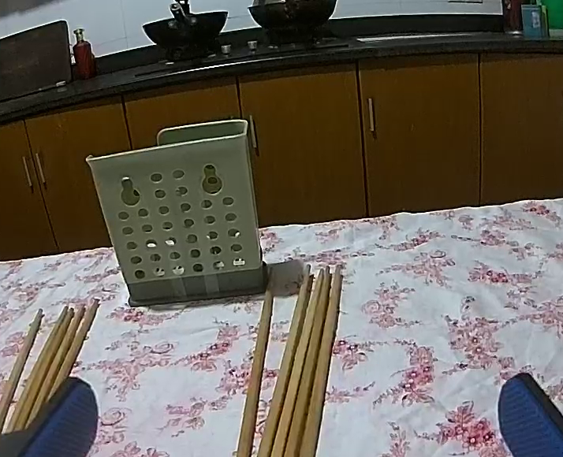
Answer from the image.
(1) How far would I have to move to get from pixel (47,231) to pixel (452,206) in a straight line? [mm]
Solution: 1484 millimetres
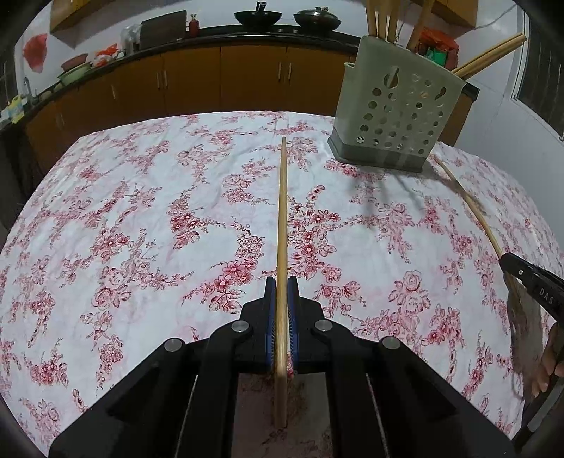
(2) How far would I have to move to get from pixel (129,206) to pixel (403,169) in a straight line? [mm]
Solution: 312 millimetres
